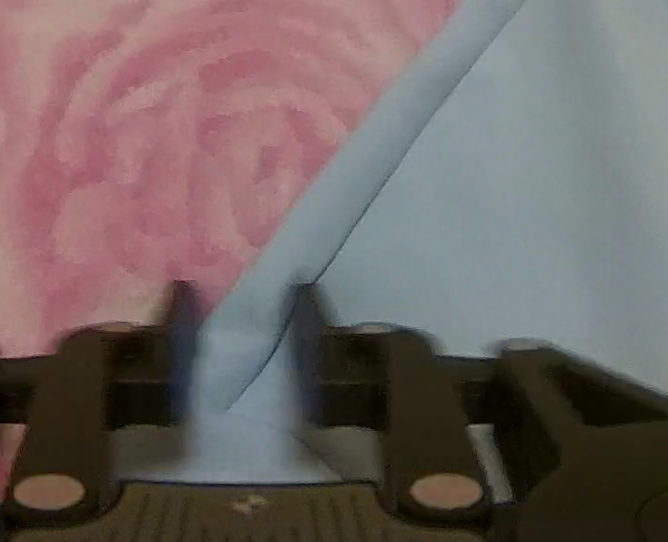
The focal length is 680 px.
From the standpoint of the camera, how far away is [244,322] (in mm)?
138

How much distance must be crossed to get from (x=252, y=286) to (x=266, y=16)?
73mm

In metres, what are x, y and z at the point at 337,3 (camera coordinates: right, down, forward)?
(0.002, -0.071, 0.170)

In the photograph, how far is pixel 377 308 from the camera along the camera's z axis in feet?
0.479

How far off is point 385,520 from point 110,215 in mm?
106

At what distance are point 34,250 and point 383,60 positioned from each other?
98mm

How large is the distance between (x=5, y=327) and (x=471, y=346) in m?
0.102

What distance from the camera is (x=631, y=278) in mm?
160

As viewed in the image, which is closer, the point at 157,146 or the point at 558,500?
the point at 558,500

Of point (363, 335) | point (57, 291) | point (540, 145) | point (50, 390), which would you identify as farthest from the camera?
point (540, 145)

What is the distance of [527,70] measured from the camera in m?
0.171

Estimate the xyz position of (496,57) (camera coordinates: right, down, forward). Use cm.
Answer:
(4.5, -5.5, 17.1)

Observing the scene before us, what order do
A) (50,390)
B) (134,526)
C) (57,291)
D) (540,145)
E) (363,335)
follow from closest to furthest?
(134,526) → (50,390) → (363,335) → (57,291) → (540,145)

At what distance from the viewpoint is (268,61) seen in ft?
0.533

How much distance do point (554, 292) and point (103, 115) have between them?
117 mm

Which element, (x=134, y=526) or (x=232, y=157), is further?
(x=232, y=157)

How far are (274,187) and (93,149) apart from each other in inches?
1.73

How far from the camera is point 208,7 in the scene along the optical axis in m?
0.164

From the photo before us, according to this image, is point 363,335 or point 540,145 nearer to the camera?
point 363,335

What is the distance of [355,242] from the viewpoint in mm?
151

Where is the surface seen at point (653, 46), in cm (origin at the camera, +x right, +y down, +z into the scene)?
(9.7, -6.1, 17.7)

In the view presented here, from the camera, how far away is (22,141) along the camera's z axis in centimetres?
14.8

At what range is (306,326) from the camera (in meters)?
0.121
